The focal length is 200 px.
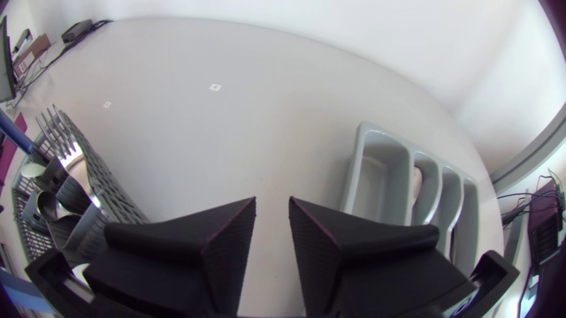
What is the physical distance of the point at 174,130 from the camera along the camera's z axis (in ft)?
0.918

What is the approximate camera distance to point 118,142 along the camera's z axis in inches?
10.07

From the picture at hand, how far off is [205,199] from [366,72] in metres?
0.430

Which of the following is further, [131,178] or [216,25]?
[216,25]

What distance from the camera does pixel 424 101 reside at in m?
0.407

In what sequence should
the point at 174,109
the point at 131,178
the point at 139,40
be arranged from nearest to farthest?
the point at 131,178
the point at 174,109
the point at 139,40

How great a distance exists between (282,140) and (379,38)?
38.3 cm

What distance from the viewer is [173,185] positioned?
0.776 ft

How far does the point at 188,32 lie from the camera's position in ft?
1.442

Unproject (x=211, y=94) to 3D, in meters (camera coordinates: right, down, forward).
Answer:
(-0.108, -0.094, 0.325)

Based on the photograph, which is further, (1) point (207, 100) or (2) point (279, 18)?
(2) point (279, 18)

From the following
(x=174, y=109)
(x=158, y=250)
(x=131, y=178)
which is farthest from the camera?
(x=174, y=109)

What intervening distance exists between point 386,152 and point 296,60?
0.268 metres

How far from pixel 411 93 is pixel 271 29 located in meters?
0.403

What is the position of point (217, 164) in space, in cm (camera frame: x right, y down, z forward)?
(-7.7, 2.1, 26.0)

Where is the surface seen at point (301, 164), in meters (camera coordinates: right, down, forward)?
(0.036, 0.022, 0.274)

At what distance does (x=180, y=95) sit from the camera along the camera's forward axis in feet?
1.039

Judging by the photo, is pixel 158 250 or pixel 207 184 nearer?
pixel 158 250

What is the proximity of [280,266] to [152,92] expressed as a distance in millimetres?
356

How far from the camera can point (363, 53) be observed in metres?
0.454

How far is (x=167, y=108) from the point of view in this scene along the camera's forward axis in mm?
300

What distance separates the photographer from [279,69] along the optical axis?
0.378 m

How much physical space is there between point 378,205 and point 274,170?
15.7 centimetres
